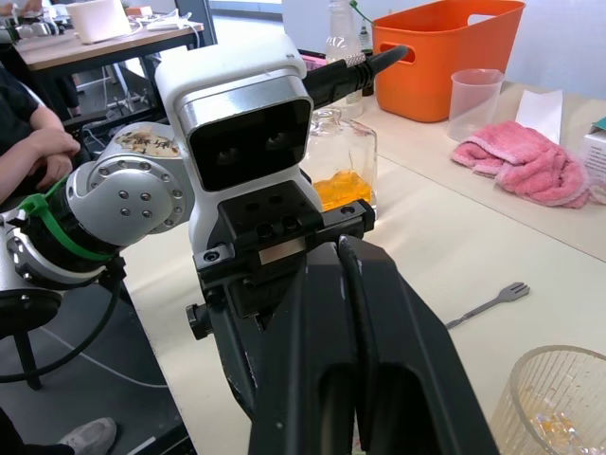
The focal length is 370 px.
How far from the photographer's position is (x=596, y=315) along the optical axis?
12.19 inches

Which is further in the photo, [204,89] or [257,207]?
[257,207]

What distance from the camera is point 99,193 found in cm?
20.8

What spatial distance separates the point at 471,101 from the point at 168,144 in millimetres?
484

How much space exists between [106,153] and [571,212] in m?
0.467

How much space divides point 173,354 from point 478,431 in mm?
317

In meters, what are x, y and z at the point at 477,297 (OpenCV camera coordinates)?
(0.161, 0.067, 0.339)

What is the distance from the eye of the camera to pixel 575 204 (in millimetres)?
420

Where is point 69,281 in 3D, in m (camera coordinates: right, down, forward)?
(-0.159, 0.039, 0.250)

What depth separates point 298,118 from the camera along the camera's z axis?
12.4 centimetres

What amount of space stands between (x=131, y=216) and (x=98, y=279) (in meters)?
0.086

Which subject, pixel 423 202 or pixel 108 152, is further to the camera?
pixel 423 202

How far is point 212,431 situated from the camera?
269 mm

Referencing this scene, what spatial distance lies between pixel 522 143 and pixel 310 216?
44.4cm

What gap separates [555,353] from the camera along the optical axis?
193mm

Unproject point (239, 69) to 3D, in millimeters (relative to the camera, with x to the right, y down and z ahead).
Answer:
(-19, -47, 111)

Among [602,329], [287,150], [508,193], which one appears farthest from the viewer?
[508,193]

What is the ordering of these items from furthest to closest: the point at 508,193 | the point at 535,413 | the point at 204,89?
the point at 508,193 → the point at 535,413 → the point at 204,89

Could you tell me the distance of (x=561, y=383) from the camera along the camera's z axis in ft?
0.662

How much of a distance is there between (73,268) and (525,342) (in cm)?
34.3

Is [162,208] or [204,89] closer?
[204,89]

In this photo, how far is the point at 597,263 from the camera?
35.5 centimetres

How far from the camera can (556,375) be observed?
7.90 inches
